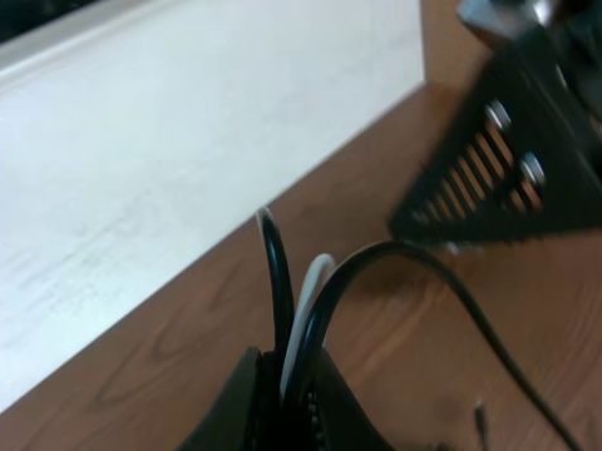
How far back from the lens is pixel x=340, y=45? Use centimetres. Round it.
72 cm from the camera.

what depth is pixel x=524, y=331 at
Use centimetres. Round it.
Somewhere near 47 cm.

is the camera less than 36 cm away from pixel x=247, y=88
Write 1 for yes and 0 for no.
0

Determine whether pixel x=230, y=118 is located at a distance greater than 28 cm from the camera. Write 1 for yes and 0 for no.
1

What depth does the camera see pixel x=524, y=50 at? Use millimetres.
126 mm.

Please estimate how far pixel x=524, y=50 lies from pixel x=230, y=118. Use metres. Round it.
Roughly 0.54 m in a straight line.

